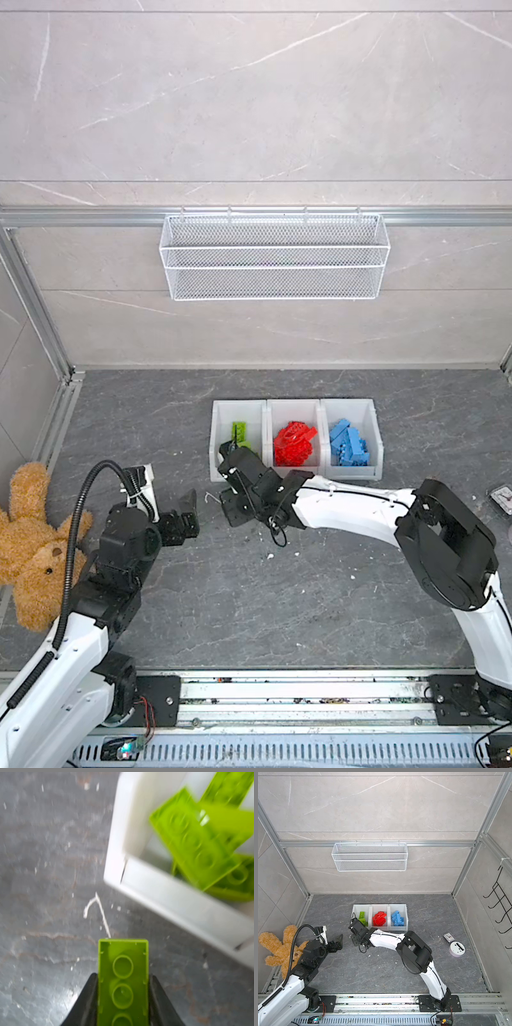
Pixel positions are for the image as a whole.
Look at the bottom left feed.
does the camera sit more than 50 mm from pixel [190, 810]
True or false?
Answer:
true
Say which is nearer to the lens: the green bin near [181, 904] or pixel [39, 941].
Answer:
green bin near [181, 904]
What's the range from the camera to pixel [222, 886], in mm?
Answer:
112
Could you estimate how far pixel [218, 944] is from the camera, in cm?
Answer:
9.8
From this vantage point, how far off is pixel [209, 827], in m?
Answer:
0.105
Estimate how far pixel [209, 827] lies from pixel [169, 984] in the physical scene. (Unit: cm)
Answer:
12.1
